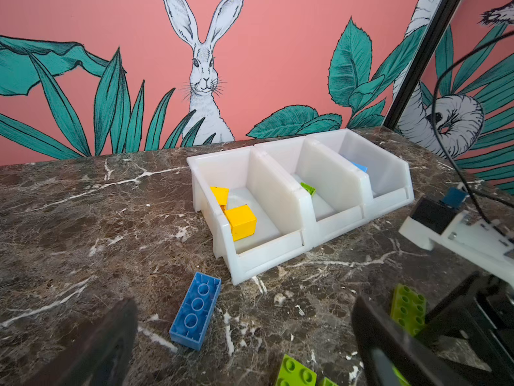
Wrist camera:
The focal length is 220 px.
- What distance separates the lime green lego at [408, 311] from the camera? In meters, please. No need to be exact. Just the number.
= 0.25
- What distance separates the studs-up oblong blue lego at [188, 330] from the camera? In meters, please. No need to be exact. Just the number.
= 0.22
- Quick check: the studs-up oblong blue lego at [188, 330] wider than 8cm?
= No
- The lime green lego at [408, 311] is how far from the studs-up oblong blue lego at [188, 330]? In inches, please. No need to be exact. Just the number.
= 10
